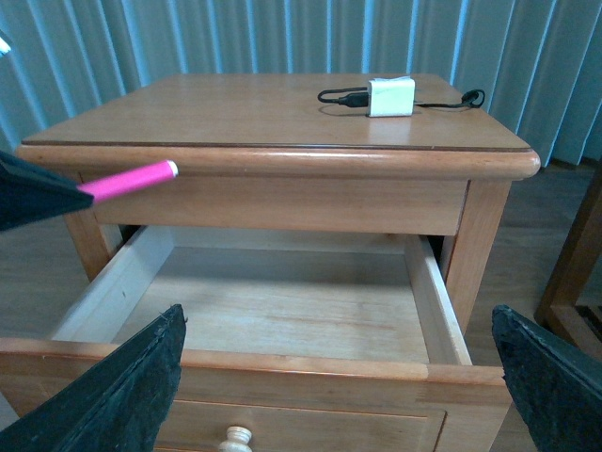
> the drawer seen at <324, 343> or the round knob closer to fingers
The round knob
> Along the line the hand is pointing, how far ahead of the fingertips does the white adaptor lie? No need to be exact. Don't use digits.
Thirty-four centimetres
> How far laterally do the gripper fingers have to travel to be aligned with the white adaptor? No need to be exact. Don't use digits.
Nine centimetres right
